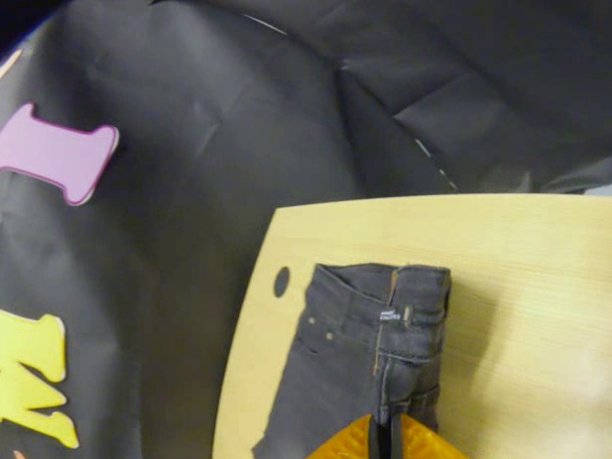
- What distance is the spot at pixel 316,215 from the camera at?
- Depth: 488 mm.
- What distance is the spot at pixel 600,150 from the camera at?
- Depth: 613 mm.
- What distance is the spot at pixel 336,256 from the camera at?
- Depth: 392 mm.
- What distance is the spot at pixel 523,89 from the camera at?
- Depth: 593 mm.
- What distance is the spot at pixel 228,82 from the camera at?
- Depth: 633 mm.
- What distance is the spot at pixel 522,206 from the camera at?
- Depth: 208 mm.
